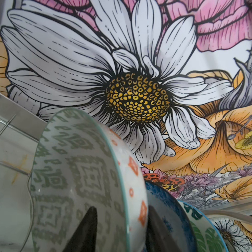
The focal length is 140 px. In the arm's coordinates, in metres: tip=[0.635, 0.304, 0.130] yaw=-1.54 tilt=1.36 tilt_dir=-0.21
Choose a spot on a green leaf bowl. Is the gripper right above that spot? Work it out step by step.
Green leaf bowl: at (205, 235)
Going straight down, the gripper lands at: (63, 233)
Error right in the picture ≈ 0.151 m
Error up in the picture ≈ 0.008 m
Picture right, in the arm's axes = (cos(yaw), sin(yaw)) = (cos(-1.54), sin(-1.54)) = (0.031, -1.000)
Picture up, in the arm's axes = (-sin(yaw), cos(yaw)) = (1.000, 0.031)
Move = error right · picture right + error up · picture up = 0.151 · (0.031, -1.000) + 0.008 · (1.000, 0.031) = (0.013, -0.151) m
New position = tip + move = (0.635, 0.304) + (0.013, -0.151) = (0.648, 0.153) m
Length of the move = √(0.013² + (-0.151)²) = 0.152 m
Lined up (within 0.02 m)? 0.152 ≥ 0.02, so no
